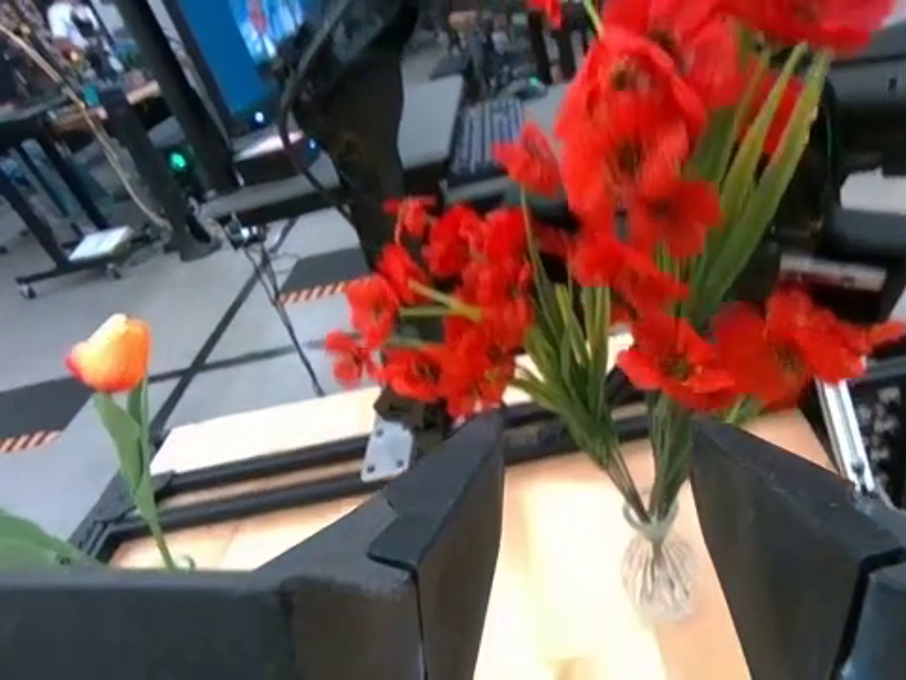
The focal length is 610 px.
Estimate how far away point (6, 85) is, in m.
3.485
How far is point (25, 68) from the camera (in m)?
3.518
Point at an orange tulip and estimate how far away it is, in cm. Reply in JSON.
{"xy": [108, 359], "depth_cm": 33.1}
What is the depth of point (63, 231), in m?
4.052
